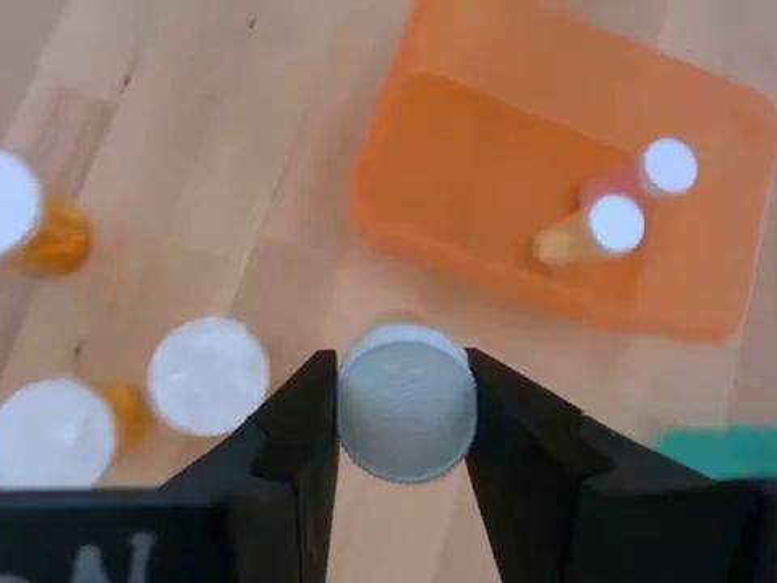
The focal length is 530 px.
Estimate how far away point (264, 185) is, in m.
0.28
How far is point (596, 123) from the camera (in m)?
0.31
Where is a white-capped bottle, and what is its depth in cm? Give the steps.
Position in the image: (407, 407)
Edges: (407, 324), (407, 483)
Span in the image = 483 - 324 = 159 px
Actual span ≈ 2.7 cm
Distance from the camera = focal length × actual span / span in the image = 530 × 2.7 / 159 = 9.0 cm
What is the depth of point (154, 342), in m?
0.26
